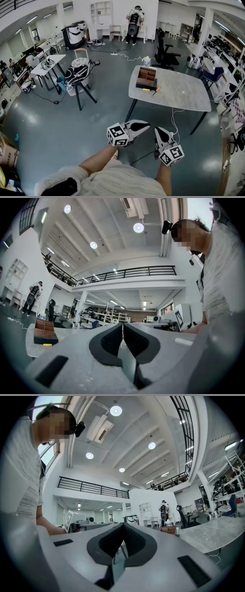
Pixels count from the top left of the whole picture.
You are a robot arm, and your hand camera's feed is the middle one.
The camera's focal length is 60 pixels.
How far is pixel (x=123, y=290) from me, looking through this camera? Roughly 2.7 m.
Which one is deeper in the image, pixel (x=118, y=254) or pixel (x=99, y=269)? Pixel (x=99, y=269).
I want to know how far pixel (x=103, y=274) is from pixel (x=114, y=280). Roughly 1.5 m.
